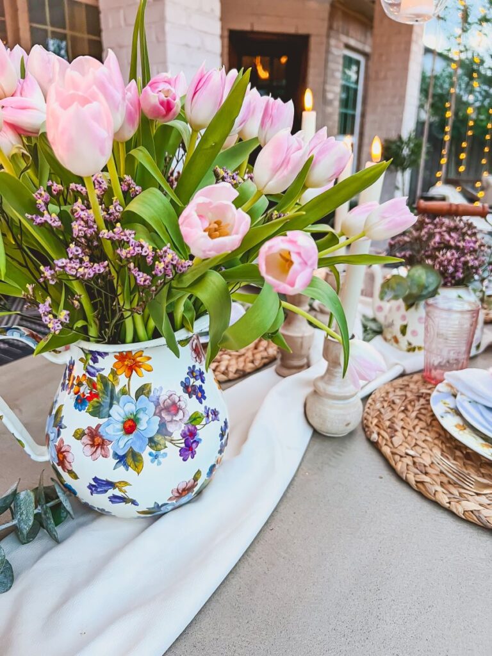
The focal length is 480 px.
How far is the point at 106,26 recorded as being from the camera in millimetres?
2307

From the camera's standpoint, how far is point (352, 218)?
15.7 inches

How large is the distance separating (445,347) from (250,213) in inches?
18.7

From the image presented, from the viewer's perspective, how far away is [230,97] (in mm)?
360

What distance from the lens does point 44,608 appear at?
1.30 ft

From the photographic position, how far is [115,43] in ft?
7.66

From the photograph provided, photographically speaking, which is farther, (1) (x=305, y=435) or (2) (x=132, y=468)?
(1) (x=305, y=435)

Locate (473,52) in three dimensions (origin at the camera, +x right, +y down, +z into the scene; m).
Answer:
(2.70, -3.27, 5.76)

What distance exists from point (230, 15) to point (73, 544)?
5.44 m

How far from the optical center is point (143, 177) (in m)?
0.41

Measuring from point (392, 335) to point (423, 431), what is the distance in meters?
0.31

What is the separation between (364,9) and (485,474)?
6.59 m

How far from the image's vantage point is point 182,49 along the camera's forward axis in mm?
2168

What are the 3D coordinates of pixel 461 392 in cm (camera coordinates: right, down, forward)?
(28, 8, 62)

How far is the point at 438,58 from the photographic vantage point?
6.31 metres

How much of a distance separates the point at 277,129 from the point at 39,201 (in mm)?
209

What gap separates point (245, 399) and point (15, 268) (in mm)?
410

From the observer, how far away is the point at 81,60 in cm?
34

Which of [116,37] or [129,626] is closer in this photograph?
[129,626]

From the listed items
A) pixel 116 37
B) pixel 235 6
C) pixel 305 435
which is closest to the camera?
pixel 305 435

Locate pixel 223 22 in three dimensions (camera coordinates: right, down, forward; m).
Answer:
(-0.23, -3.03, 4.80)

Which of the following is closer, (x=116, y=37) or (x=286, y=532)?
(x=286, y=532)

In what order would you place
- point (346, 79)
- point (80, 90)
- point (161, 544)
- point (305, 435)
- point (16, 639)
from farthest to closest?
point (346, 79) > point (305, 435) > point (161, 544) > point (16, 639) > point (80, 90)
